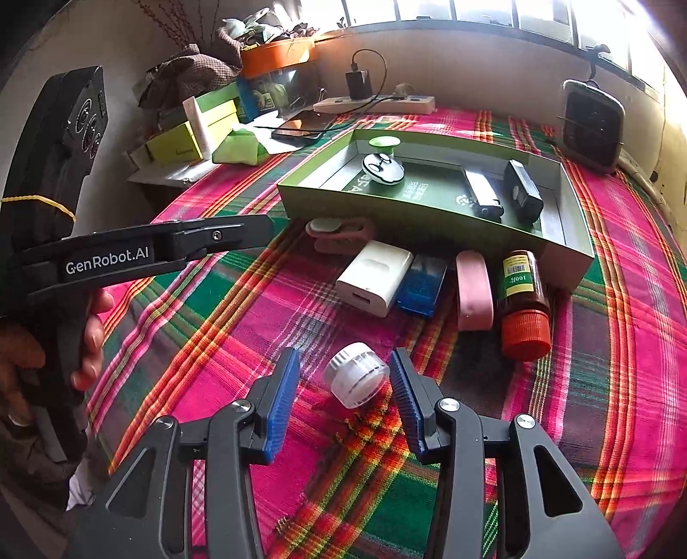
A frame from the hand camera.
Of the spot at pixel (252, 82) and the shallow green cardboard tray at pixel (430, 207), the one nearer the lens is the shallow green cardboard tray at pixel (430, 207).
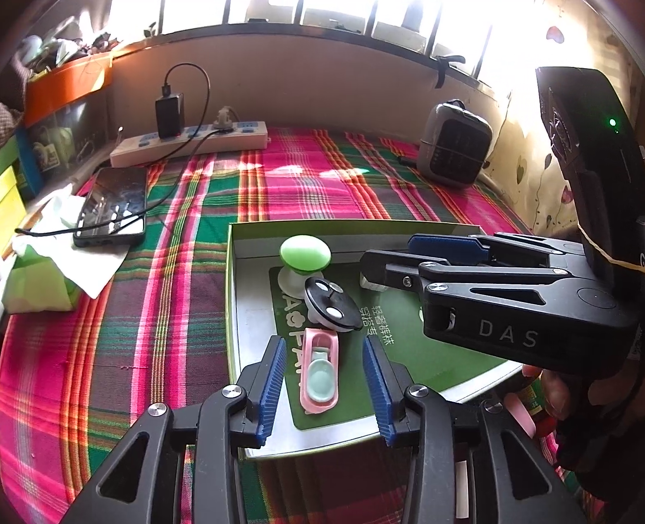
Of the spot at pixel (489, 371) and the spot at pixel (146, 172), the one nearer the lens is the spot at pixel (489, 371).
